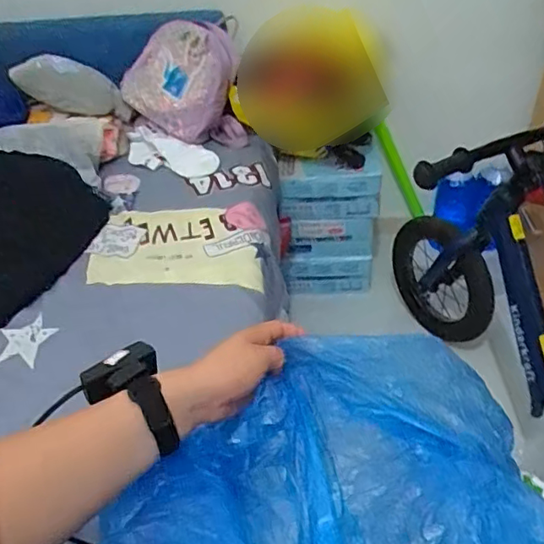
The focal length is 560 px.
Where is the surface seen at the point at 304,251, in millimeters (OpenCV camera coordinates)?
(75, -48, 1279)

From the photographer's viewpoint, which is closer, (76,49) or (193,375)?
(193,375)

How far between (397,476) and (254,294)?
408mm

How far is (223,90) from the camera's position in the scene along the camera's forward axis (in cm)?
109.2

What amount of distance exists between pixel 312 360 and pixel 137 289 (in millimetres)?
365

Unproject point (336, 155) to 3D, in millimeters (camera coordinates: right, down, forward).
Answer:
(144, -260, 1236)

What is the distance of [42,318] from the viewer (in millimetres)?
782

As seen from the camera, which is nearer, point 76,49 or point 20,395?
point 20,395

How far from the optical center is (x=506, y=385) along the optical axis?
3.971 ft

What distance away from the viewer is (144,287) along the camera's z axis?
0.82m

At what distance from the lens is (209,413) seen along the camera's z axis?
511mm

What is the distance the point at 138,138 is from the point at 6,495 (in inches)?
30.48

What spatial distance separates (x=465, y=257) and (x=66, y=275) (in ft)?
2.49

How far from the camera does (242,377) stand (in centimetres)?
52.2

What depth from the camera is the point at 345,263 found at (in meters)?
1.30

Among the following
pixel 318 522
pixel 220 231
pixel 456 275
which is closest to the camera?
pixel 318 522

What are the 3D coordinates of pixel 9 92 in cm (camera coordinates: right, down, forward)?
(-49.1, -33.6, 104.1)

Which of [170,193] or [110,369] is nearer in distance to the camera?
[110,369]

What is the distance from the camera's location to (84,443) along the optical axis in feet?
1.42

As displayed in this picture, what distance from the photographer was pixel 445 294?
120.5 centimetres

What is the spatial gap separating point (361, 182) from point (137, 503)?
0.87m

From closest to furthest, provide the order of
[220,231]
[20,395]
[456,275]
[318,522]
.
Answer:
[318,522]
[20,395]
[220,231]
[456,275]

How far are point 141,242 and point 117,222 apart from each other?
0.241 feet
